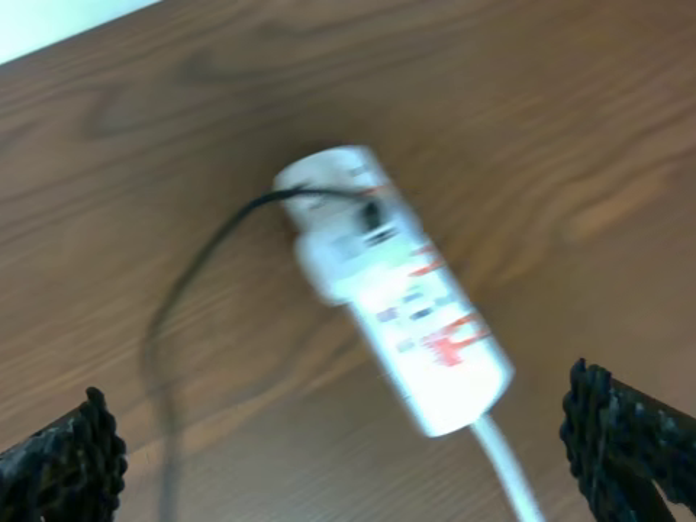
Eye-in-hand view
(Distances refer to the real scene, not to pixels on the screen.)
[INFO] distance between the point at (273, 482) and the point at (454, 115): 12.1 inches
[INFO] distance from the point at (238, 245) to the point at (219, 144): 3.4 inches
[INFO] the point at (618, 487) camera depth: 3.0 inches
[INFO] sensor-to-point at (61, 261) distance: 13.0 inches
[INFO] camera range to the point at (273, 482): 11.8 inches
